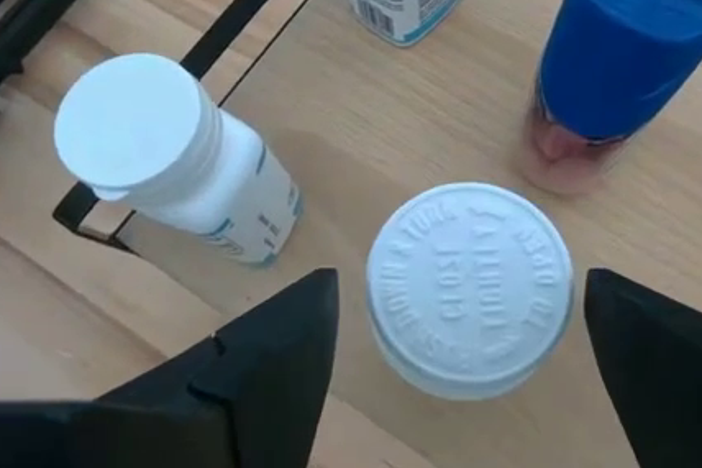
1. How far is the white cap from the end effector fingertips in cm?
0.3 centimeters
